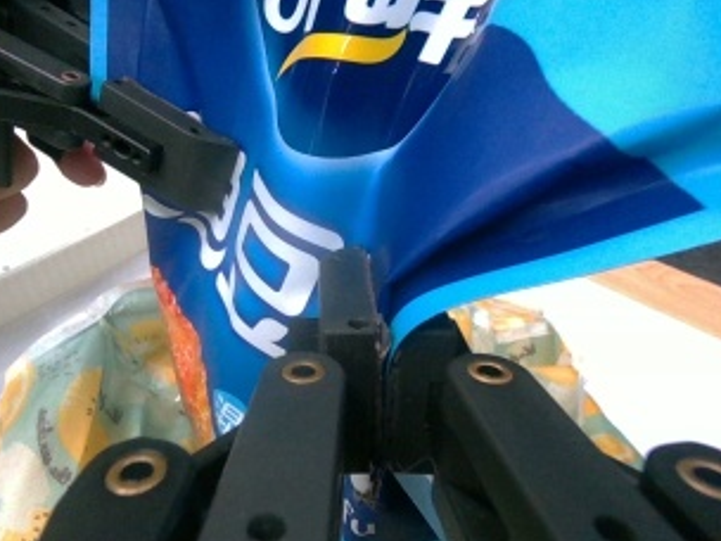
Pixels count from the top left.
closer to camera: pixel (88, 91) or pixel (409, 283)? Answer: Pixel (409, 283)
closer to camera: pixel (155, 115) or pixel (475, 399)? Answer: Pixel (475, 399)
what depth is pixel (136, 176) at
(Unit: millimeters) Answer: 129 mm
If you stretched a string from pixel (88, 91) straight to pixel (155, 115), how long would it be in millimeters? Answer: 26 mm
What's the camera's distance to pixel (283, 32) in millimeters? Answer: 121 mm
